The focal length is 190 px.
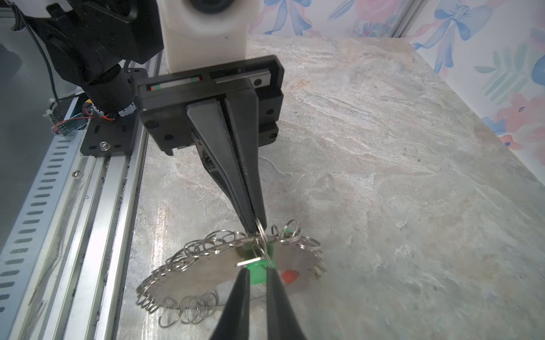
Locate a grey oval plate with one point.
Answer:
(203, 272)

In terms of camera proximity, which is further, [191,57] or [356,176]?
[356,176]

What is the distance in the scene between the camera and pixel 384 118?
402mm

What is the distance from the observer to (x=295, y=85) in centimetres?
42.7

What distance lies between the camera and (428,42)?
0.56 m

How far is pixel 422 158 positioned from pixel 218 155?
410mm

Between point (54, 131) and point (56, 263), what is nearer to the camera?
point (56, 263)

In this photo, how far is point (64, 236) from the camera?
0.24m

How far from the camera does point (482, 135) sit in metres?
0.40

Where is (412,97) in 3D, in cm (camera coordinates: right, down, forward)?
(36.2, -15.8, 44.8)

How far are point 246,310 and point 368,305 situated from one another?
0.774ft

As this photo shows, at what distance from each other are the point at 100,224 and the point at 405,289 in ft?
1.31

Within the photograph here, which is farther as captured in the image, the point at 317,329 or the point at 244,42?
the point at 317,329

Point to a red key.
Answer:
(290, 276)

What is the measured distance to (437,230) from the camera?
287 millimetres

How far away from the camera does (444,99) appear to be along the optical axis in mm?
454

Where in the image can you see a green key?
[259, 274]

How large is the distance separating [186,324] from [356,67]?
0.59 meters

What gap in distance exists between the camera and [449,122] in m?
0.41

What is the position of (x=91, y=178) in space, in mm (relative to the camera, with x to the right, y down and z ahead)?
(-240, 12, 278)
